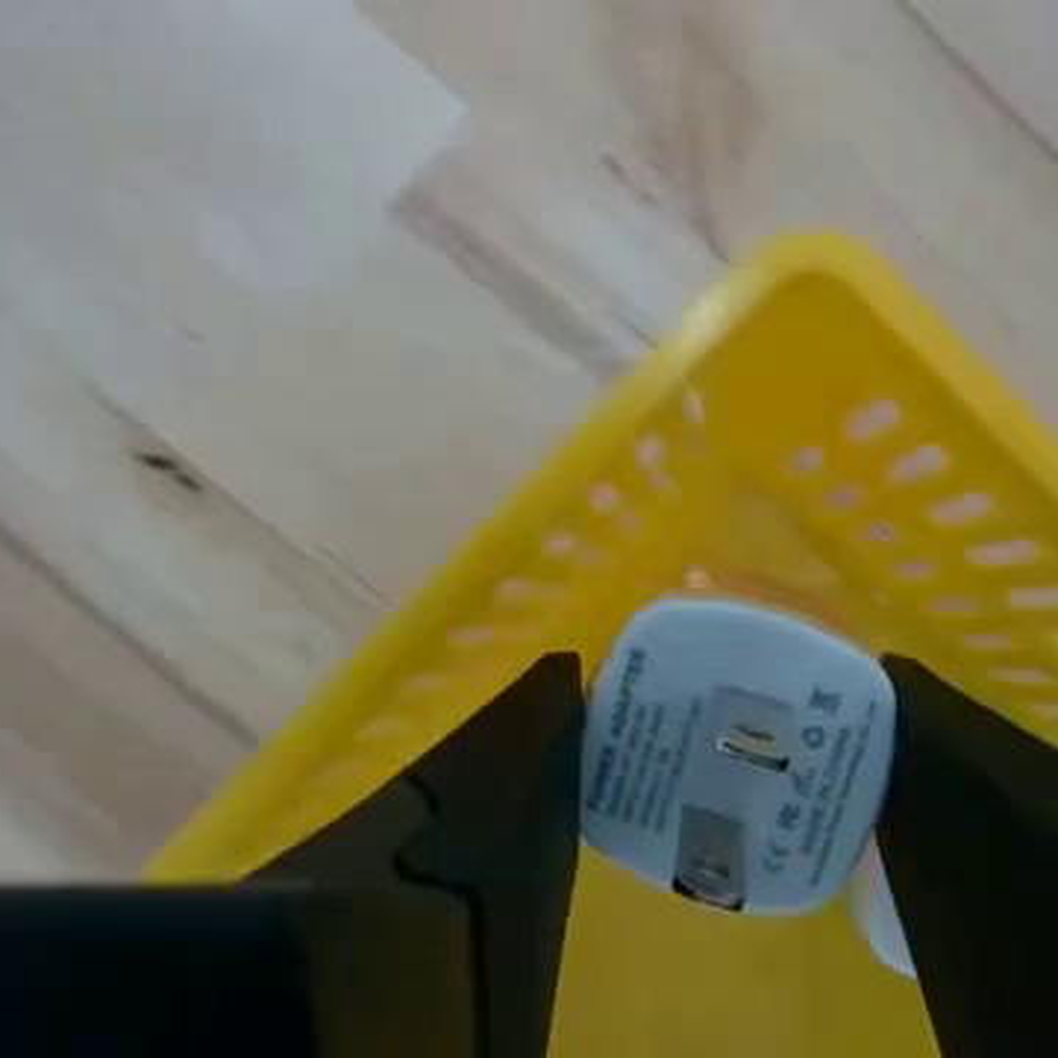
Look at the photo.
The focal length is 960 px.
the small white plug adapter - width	2.9cm
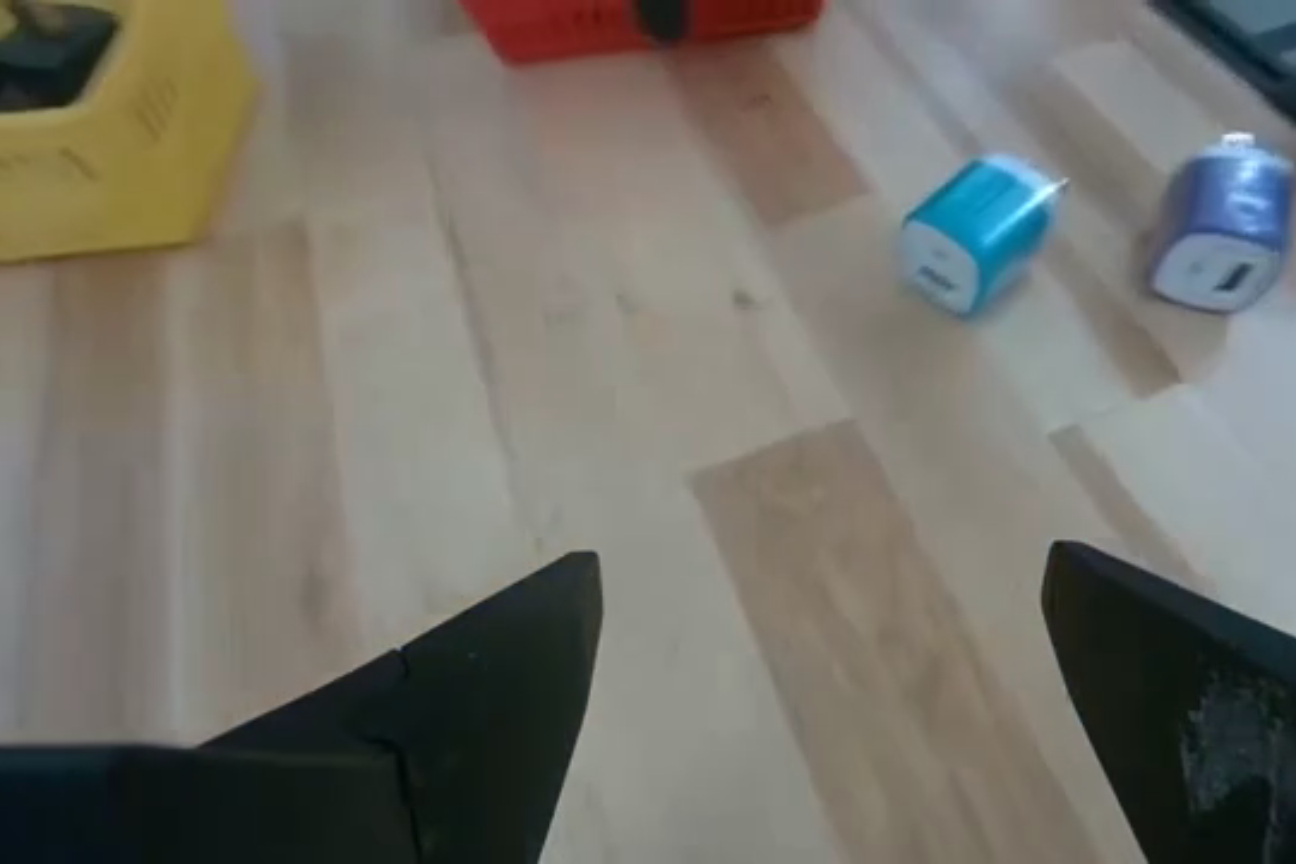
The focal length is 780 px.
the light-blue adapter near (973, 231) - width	4.4cm
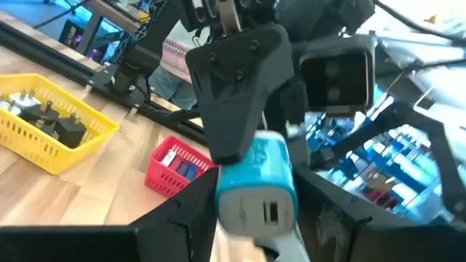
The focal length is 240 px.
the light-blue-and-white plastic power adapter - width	2.6cm
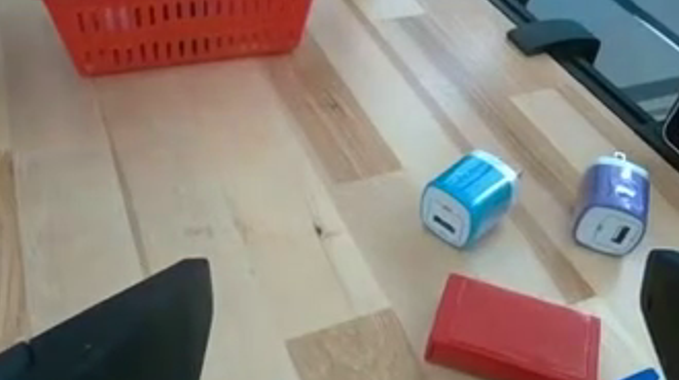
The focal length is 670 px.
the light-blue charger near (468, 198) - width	4.5cm
